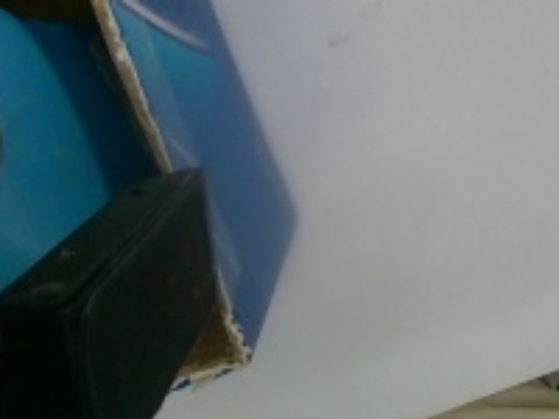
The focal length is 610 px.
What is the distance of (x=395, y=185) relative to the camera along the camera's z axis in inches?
12.84

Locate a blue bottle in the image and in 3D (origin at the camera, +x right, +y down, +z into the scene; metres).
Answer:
(18,160), at (-0.062, -0.012, 0.161)

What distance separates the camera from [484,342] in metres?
0.344

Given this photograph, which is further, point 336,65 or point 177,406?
point 177,406

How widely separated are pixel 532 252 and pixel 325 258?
0.118 metres

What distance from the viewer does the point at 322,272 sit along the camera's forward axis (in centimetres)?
34.0

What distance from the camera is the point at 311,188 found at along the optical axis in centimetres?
33.0

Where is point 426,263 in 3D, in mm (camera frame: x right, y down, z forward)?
(82, 31, 335)

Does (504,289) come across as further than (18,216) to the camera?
Yes

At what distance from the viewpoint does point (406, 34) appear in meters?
0.307

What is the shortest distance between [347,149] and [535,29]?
12.0 cm

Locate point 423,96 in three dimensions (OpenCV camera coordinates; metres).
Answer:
(0.076, -0.060, 0.313)

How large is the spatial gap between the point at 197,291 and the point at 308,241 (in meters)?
0.242

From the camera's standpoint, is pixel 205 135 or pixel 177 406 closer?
pixel 205 135

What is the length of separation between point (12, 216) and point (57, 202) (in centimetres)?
1.0

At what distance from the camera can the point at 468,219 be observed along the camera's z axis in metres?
0.328

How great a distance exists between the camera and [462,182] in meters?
0.323

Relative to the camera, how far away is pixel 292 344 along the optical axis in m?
0.352
